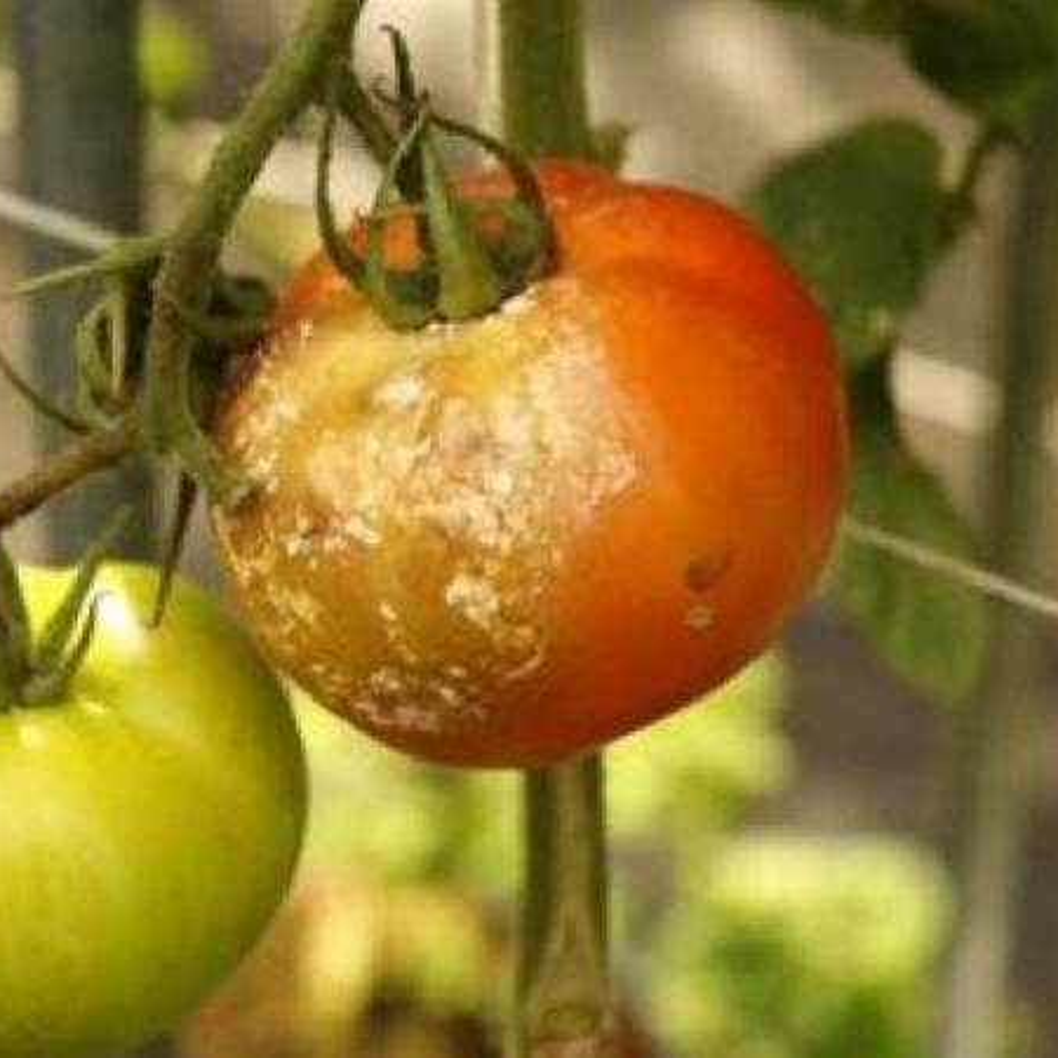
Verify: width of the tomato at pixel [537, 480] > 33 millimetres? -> Yep
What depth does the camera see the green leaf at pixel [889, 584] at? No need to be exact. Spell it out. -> Nine hundred eight millimetres
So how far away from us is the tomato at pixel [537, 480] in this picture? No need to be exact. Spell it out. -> Six hundred seventy-one millimetres
